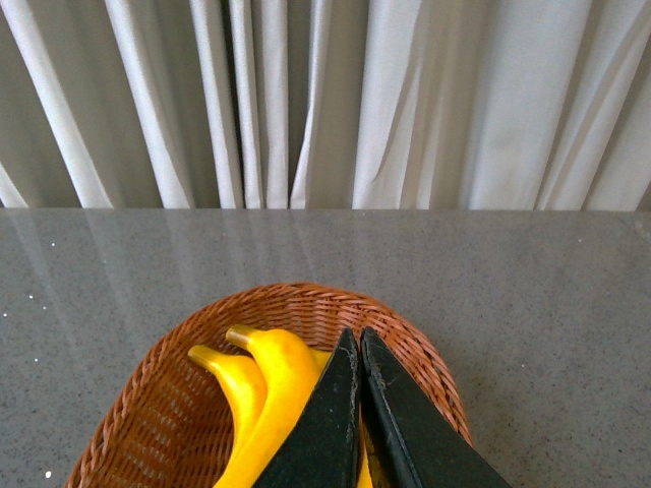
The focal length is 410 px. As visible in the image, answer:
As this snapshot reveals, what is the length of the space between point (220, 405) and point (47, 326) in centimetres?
24.0

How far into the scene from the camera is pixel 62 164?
647mm

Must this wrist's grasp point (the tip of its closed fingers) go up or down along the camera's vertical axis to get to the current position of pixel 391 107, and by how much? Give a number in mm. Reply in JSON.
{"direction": "up", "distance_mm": 208}

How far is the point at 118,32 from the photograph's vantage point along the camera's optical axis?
1.707ft

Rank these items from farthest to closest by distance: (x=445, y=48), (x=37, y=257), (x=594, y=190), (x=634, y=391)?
(x=594, y=190) > (x=37, y=257) > (x=445, y=48) > (x=634, y=391)

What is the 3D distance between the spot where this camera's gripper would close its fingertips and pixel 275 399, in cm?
17.9

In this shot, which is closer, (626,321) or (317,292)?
(317,292)

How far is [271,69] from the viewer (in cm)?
53.4

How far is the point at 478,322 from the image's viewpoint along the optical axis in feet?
1.43

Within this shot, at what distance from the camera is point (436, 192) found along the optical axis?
2.099 ft

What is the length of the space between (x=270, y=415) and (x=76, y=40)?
58.5 centimetres

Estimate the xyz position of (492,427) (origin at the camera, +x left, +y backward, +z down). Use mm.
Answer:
(-138, -333, 148)

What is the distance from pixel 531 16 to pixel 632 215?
364 millimetres

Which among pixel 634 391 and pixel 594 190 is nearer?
pixel 634 391

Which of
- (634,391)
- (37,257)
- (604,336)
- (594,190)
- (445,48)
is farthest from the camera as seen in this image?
(594,190)

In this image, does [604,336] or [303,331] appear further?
[604,336]

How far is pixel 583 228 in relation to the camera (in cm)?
60.0

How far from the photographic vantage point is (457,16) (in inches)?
19.14

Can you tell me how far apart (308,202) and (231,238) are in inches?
5.61

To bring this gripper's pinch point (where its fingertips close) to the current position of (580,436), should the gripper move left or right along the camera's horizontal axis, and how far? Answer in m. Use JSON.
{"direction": "right", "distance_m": 0.198}

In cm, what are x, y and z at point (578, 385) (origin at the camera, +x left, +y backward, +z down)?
(-23.0, -36.5, 12.5)

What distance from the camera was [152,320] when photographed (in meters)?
0.45

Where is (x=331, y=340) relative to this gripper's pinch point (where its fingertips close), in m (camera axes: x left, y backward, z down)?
(0.003, -0.283, 0.064)

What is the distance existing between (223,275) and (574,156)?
520mm

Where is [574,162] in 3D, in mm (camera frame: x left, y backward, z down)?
(-362, -585, -126)

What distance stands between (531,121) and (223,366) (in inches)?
19.82

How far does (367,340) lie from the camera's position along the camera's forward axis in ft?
0.30
